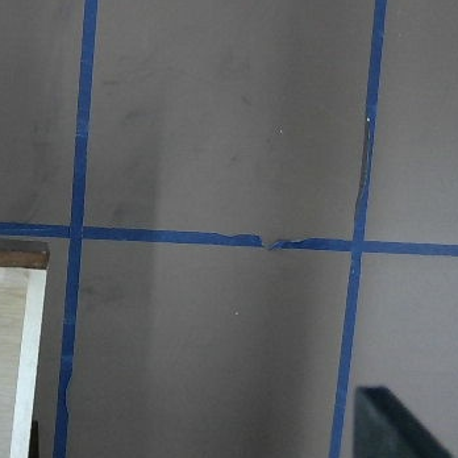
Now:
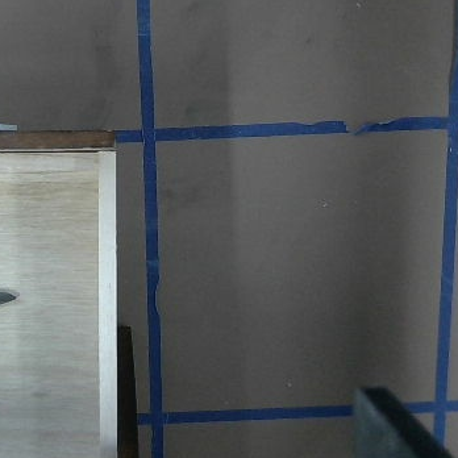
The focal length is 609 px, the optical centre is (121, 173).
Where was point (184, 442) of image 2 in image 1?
out of view
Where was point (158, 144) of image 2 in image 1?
[84, 241]
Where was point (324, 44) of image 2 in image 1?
[248, 163]
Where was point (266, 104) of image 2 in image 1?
[190, 213]
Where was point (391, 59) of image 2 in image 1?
[306, 183]
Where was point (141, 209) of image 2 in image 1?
[61, 304]
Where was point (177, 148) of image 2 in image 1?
[102, 246]
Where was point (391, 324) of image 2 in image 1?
[288, 432]
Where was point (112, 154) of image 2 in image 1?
[43, 272]
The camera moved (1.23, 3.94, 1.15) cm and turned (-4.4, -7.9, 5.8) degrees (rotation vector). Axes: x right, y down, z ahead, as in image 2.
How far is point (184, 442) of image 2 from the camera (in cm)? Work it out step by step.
Same point in image 1: out of view, so can't triangulate
Depth: about 51.8 cm
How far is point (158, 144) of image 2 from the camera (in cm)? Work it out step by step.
Same point in image 1: (84, 241)
Lens distortion: small
Without the rotation = (84, 241) rotated by (4.4, 7.9, -5.8) degrees = (173, 193)
Shift in y = 193 - 144 = 49 px
Pixels from centre = 193 - 173 = 20 px
Depth = (focal length * move down - pixels from centre * move ahead) / shift = (609 * 3.94 - 20 * 1.15) / 49 = (2399.46 - 23) / 49 = 2376.46 / 49 = 48.5 cm
